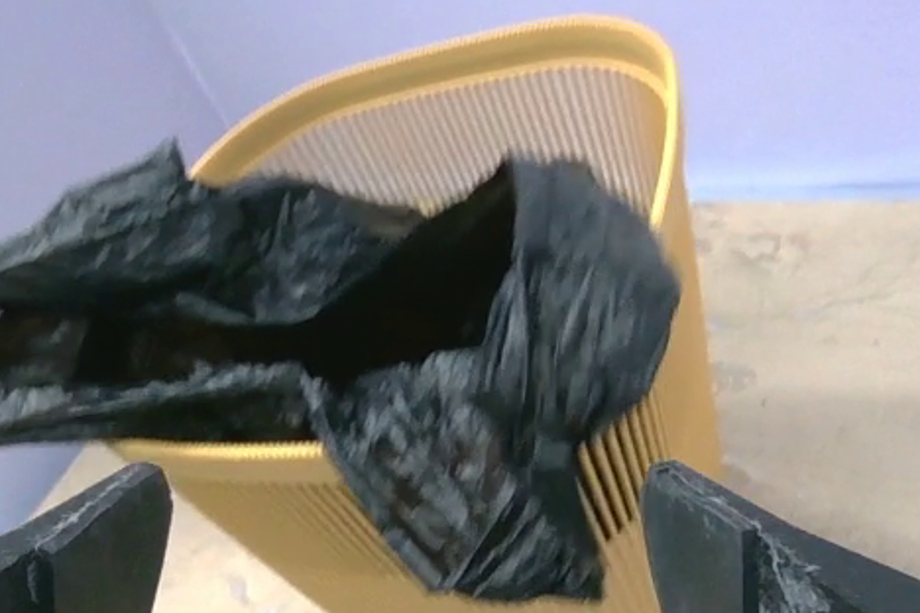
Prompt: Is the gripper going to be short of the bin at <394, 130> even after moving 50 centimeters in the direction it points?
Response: no

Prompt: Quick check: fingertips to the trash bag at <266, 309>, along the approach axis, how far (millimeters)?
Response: 178 millimeters

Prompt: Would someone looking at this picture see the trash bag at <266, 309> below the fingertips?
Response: no

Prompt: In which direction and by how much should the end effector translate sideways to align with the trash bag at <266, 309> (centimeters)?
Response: left by 5.7 centimeters

